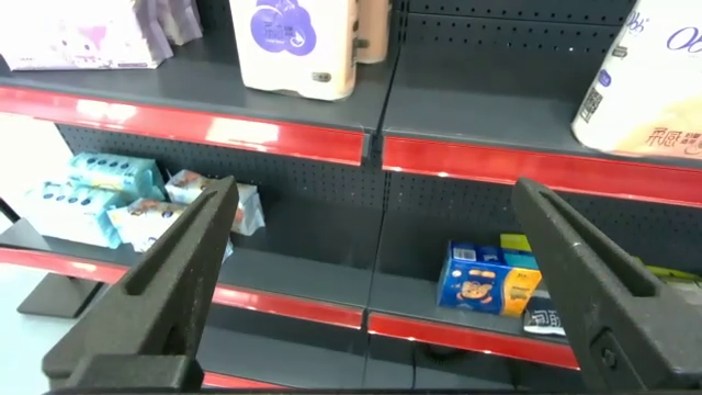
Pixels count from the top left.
### Say the depth of the blue box located at (488, 280). (Unit: inches)
roughly 24.4 inches

### How far away does the spot at (663, 81) sit from the point where this was shot in inches?
roughly 13.1 inches

### What's the depth of the spot at (75, 280) in this frame in inches?
roughly 47.6 inches

### Distance of the spot at (51, 67) from the lens in inches?
roughly 19.8 inches

### Need to know the nearer one: the spot at (192, 69) or the spot at (621, 36).
the spot at (621, 36)

